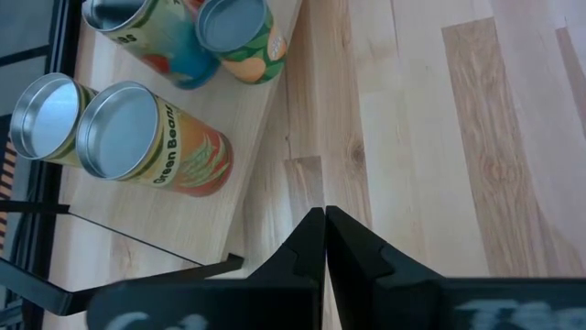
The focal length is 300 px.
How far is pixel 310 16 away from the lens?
13.16 inches

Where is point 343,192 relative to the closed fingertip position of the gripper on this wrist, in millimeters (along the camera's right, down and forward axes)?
(36, 4, 177)

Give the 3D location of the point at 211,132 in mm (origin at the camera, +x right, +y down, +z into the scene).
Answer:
(-72, -31, 253)

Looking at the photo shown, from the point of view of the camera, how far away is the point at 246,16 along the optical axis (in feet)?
0.782

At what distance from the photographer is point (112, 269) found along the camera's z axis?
34.2cm

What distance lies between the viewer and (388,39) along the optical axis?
30.4 cm

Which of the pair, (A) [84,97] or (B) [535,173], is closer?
(A) [84,97]

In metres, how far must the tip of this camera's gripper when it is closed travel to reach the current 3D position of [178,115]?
0.149

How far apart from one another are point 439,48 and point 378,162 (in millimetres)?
128

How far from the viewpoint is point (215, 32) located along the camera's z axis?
0.799ft

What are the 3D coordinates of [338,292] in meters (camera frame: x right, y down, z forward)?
(0.012, 0.036, 0.086)

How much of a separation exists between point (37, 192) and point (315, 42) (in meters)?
0.395

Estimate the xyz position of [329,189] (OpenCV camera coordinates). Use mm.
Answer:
(33, 20, 291)

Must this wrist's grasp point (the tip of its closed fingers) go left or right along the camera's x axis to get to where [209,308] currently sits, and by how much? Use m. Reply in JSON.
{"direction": "left", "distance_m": 0.021}

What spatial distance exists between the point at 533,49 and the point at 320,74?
0.196 m

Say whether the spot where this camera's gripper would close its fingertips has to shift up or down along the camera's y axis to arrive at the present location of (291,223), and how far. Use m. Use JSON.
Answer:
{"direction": "down", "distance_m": 0.035}

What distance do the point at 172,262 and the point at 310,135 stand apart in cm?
20.2

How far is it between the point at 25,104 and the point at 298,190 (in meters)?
0.231

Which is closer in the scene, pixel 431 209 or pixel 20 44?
pixel 431 209

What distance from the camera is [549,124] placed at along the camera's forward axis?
25.0 cm

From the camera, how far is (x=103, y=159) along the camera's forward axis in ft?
0.638

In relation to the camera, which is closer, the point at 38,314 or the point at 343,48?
the point at 343,48

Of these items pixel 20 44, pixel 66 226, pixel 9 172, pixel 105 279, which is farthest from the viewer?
pixel 20 44

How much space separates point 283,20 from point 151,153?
7.47 inches

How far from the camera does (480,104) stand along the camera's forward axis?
10.56 inches

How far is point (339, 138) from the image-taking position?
0.298 metres

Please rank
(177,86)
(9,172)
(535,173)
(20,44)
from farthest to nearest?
(20,44), (9,172), (177,86), (535,173)
